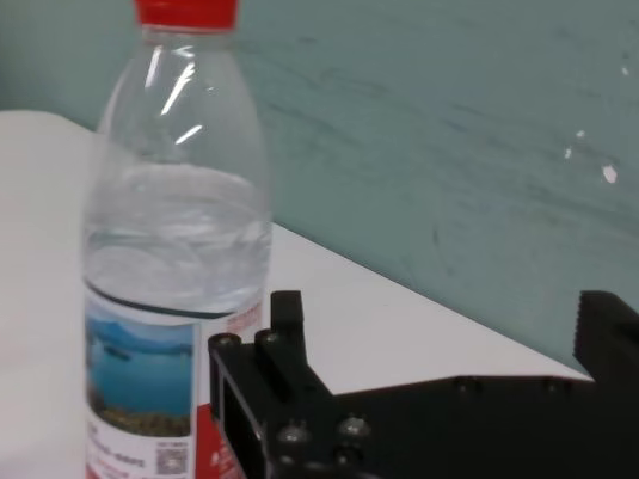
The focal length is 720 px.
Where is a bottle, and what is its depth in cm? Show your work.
Location: (176, 234)
Edge pixels: (84, 219), (270, 219)
Size in pixels = 270 - 84 = 186 px
Actual size ≈ 6.0 cm
Depth = focal length × actual size / size in pixels = 720 × 6.0 / 186 = 23.2 cm
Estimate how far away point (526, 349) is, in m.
0.455
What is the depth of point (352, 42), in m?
0.537
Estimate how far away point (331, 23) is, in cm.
55.0
